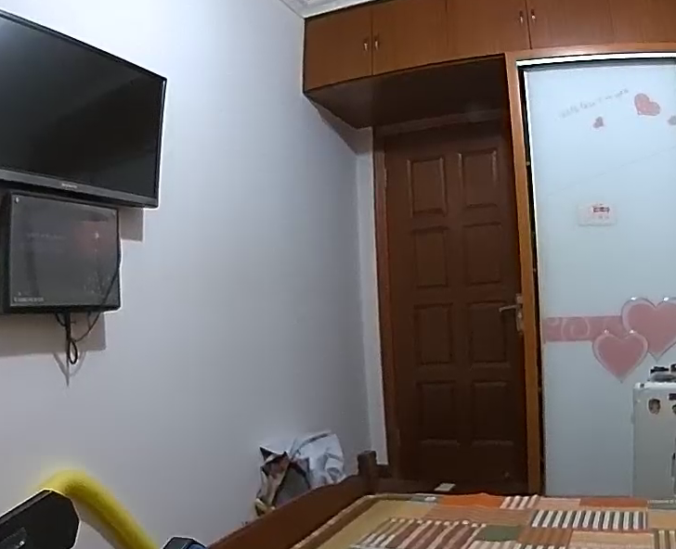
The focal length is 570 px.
Question: depth of pixel <514, 92>
In centimeters, please. Tell me briefly.
Answer: Pixel <514, 92> appears at a camera distance of 235 cm.

Question: depth of pixel <75, 260>
In centimeters, please. Tell me briefly.
Answer: Pixel <75, 260> appears at a camera distance of 143 cm.

Question: depth of pixel <276, 110>
In centimeters, please. Tell me briefly.
Answer: Pixel <276, 110> appears at a camera distance of 258 cm.

Question: depth of pixel <364, 262>
In centimeters, please. Tell me briefly.
Answer: Pixel <364, 262> appears at a camera distance of 330 cm.

Question: depth of pixel <331, 402>
In centimeters, please. Tell me briefly.
Answer: Pixel <331, 402> appears at a camera distance of 284 cm.

Question: depth of pixel <227, 516>
In centimeters, please. Tell me briefly.
Answer: Pixel <227, 516> appears at a camera distance of 196 cm.

Question: how far between pixel <276, 110> and pixel <75, 260>
In centimeters, please. Tell me briefly.
Answer: As the crow flies, pixel <276, 110> to pixel <75, 260> is 140 cm.

Question: Could you estimate how far pixel <269, 62> is from the camera, in centimeters? Tell me briefly.
Answer: Pixel <269, 62> has a depth from the camera of 254 cm.

